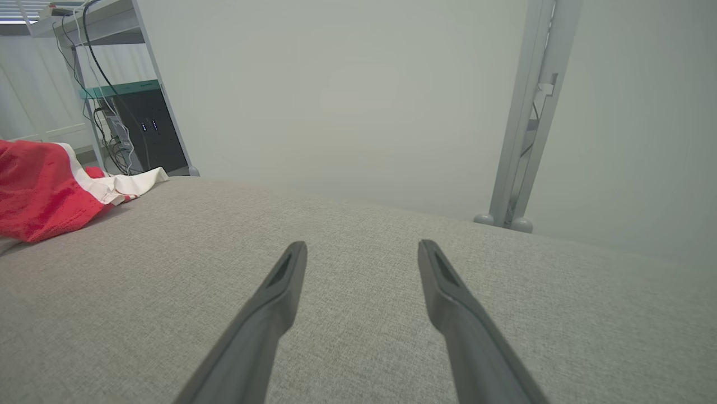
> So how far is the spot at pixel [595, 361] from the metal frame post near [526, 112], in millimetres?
442 millimetres
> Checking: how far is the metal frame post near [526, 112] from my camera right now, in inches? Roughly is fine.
18 inches
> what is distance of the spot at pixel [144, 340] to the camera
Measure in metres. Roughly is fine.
0.18 metres
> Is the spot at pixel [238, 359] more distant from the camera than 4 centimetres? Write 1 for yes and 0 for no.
1
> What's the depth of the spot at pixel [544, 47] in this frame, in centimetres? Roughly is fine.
42 centimetres
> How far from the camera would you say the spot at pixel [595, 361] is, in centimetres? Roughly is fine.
15 centimetres
